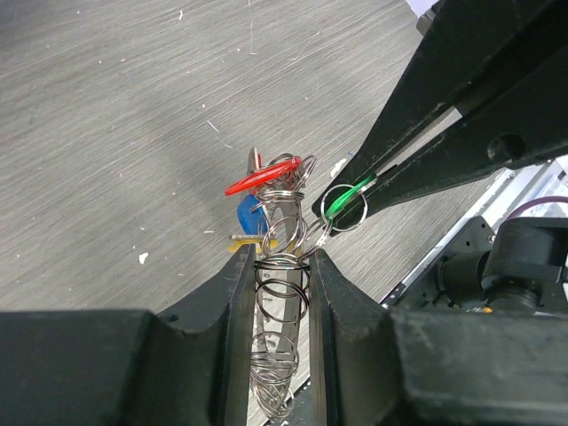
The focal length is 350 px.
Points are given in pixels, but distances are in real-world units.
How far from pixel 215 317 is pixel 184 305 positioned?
1.4 centimetres

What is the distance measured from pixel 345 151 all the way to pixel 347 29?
182 mm

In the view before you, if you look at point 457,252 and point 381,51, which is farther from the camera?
point 381,51

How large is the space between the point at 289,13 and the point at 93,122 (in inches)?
10.93

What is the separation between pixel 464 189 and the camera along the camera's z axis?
47.7 centimetres

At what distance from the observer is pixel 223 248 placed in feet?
1.139

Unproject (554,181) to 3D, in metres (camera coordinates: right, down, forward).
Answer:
(0.429, -0.053, 0.547)

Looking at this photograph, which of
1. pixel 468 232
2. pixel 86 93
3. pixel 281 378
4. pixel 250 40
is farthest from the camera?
pixel 468 232

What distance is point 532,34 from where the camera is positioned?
84 mm

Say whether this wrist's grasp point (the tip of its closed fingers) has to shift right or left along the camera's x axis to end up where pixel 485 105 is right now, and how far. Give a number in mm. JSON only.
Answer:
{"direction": "right", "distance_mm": 58}

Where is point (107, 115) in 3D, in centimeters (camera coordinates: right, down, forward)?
(-17.3, -9.7, 33.8)

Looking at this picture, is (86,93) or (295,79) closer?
(86,93)

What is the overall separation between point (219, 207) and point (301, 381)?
192mm

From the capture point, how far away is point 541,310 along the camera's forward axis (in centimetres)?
30.3

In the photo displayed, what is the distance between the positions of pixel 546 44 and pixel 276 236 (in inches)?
4.51

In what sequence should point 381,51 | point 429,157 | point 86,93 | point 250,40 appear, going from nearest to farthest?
point 429,157 → point 86,93 → point 250,40 → point 381,51

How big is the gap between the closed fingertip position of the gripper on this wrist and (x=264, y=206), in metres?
0.030

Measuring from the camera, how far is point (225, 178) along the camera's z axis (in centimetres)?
36.4

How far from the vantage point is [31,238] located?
0.964 ft

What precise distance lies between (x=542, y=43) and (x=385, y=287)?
34.3cm

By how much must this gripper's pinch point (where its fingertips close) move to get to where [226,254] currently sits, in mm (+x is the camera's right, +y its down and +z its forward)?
(-55, 23, 198)

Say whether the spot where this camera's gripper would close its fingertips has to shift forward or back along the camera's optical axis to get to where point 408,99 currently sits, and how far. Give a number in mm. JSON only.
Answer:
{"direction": "back", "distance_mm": 42}

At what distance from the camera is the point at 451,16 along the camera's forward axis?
0.088 metres

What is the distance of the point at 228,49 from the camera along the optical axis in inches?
15.78

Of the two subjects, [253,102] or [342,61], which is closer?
[253,102]

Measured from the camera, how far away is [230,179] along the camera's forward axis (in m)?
0.366

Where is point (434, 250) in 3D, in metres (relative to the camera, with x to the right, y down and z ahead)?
(0.188, 0.045, 0.435)
